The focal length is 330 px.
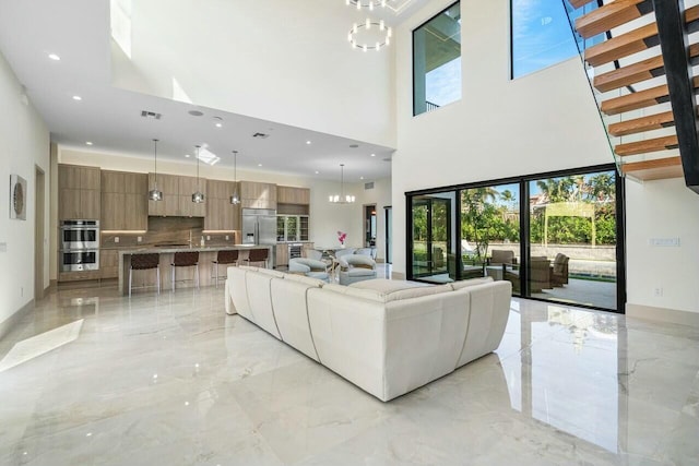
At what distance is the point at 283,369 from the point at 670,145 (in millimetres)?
4684

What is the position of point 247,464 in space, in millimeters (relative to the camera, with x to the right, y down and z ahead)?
(-546, 1238, 1771)

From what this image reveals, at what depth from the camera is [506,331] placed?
416cm

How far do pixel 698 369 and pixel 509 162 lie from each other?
407 centimetres

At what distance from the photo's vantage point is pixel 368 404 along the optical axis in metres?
2.40

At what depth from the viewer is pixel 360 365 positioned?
8.30 feet

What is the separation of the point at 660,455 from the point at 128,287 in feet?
25.5

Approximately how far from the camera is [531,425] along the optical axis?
2.14 meters

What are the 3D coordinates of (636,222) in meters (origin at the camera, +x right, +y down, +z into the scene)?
(4.08, -0.16, 4.71)

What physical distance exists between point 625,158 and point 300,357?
486 centimetres

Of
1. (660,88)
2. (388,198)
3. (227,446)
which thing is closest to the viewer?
(227,446)

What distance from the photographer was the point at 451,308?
2.73 meters

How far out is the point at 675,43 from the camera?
2256 mm

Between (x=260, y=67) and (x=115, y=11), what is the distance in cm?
223

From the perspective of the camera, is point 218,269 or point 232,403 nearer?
point 232,403

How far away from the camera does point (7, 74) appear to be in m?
4.05

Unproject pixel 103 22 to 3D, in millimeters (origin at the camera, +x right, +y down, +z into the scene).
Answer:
(-2472, -2116, 3324)

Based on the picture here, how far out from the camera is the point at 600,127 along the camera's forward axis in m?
5.00

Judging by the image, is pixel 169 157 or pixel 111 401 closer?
pixel 111 401

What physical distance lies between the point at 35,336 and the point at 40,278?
2.74m

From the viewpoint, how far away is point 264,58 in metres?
6.23

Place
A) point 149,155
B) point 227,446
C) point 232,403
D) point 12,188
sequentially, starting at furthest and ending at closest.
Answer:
point 149,155 > point 12,188 > point 232,403 > point 227,446
